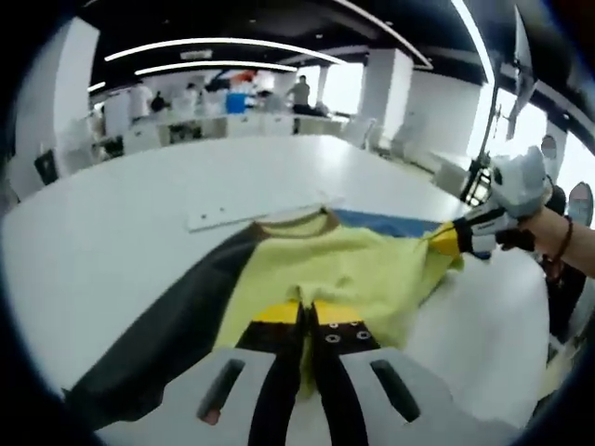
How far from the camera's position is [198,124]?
130.92 inches

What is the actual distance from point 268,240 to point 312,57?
6548 mm

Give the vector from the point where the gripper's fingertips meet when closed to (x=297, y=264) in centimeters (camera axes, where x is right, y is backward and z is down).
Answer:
(-0.6, -9.4, 0.1)

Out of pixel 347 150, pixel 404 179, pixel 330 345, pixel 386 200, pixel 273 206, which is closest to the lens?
pixel 330 345

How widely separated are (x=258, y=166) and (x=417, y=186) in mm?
478

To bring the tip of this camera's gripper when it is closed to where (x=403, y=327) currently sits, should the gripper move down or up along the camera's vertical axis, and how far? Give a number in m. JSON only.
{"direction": "down", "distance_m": 0.055}

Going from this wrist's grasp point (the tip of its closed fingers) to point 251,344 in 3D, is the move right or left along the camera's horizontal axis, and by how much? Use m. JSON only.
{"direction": "left", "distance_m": 0.020}

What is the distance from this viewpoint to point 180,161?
0.48 m

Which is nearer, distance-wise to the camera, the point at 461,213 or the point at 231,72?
the point at 461,213

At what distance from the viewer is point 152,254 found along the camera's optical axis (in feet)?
0.65

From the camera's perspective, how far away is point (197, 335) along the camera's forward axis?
0.419ft

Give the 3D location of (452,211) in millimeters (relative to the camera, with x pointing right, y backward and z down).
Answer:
(406, -433, -19)

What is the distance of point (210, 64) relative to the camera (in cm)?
407.6

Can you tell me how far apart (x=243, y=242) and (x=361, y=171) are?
1.440ft

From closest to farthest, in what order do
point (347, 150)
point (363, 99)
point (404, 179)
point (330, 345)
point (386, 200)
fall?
point (330, 345) → point (386, 200) → point (404, 179) → point (347, 150) → point (363, 99)

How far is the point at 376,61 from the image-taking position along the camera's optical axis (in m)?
3.05

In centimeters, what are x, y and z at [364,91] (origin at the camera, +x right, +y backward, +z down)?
(134.9, -362.8, -285.0)

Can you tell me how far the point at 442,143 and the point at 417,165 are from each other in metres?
0.84

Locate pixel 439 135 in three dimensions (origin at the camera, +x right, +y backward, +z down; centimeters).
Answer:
(292.7, -328.6, -181.1)

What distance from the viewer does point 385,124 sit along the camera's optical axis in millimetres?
3506

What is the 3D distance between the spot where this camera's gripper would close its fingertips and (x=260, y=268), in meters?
0.09

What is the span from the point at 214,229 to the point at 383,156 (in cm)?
343.0

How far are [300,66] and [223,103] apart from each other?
5.43 meters

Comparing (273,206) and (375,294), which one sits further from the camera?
(273,206)

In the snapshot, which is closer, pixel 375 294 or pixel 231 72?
pixel 375 294

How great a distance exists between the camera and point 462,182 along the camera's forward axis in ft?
4.80

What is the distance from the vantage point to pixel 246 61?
4.60 metres
